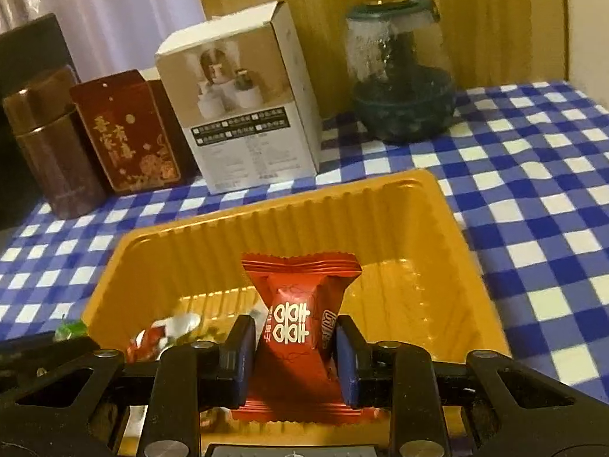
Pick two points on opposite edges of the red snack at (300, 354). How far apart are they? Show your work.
Physical size ≈ 5.4 cm
Edge pixels: (300, 257), (300, 421)
Size in pixels = 421 - 257 = 164 px
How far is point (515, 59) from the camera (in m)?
0.55
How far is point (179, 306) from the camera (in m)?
0.38
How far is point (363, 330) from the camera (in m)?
0.31
